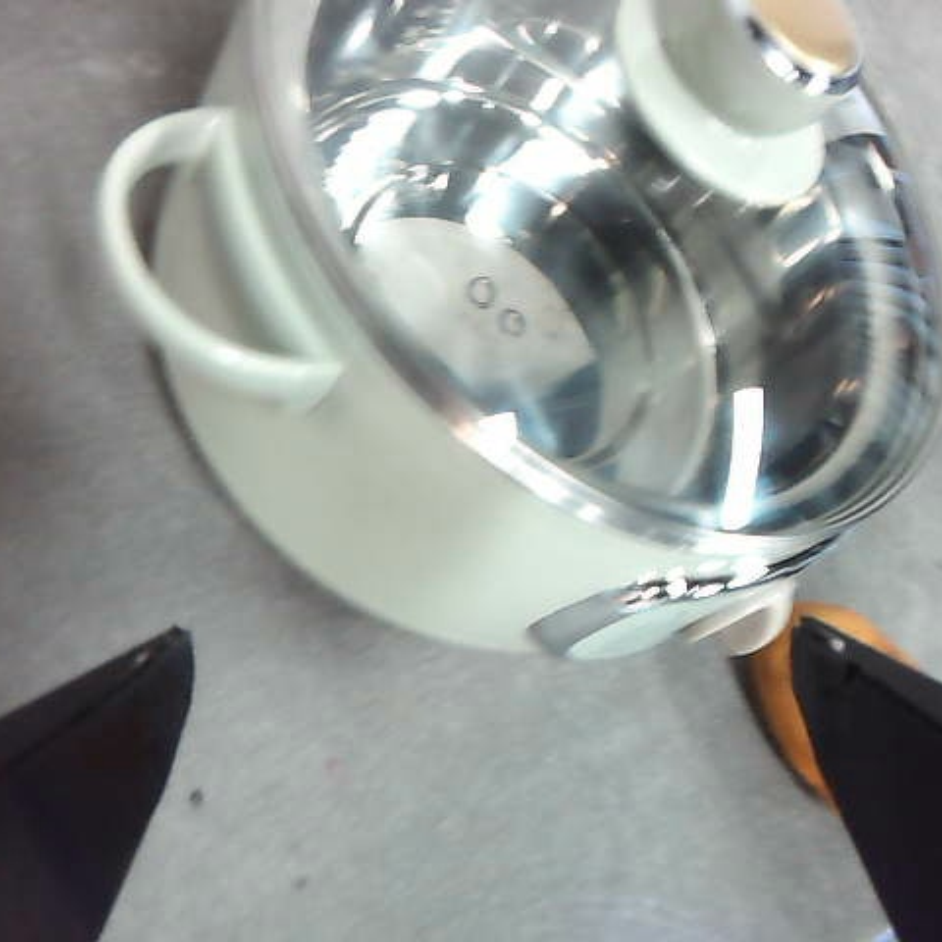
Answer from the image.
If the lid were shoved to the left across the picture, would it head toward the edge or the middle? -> the middle
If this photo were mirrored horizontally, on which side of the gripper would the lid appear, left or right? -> left
